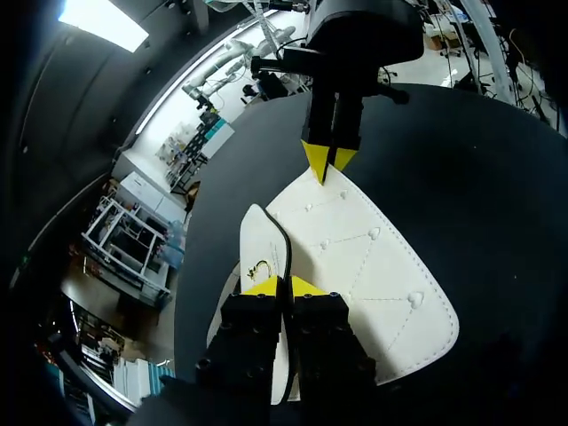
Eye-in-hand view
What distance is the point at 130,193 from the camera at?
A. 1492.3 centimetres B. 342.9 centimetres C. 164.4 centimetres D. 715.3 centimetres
B
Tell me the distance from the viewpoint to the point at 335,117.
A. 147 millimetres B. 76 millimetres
A
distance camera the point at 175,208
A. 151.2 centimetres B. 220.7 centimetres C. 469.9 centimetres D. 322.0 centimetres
C
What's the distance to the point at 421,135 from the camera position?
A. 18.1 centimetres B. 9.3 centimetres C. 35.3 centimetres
A
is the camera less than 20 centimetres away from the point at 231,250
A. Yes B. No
B
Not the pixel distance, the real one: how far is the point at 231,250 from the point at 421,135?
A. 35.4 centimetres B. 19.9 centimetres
A
